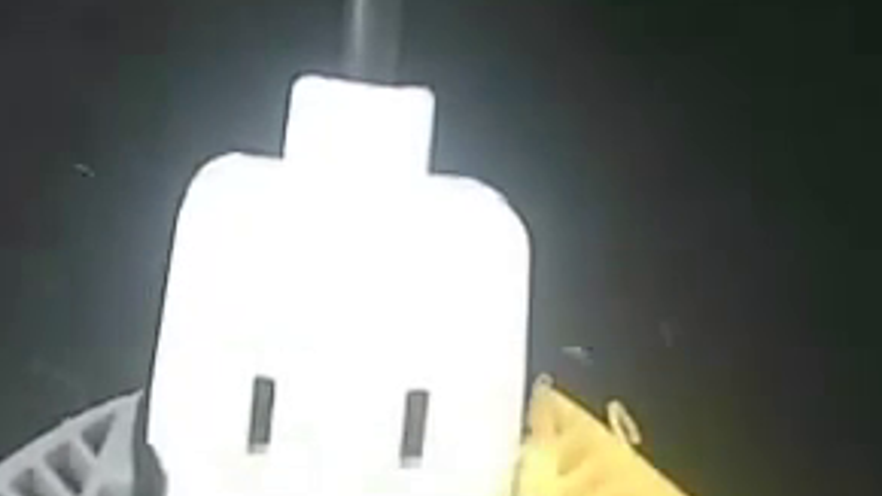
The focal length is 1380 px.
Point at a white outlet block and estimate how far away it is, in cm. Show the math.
Location: (339, 372)
Edge pixels: (151, 410), (514, 451)
Size in pixels = √((514 − 151)² + (451 − 410)²) = 365 px
Physical size ≈ 3.2 cm
Depth = focal length × physical size ÷ size in pixels = 1380 × 3.2 ÷ 365 = 12.1 cm
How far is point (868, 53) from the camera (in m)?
0.24
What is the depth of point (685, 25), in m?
0.24
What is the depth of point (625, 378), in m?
0.25
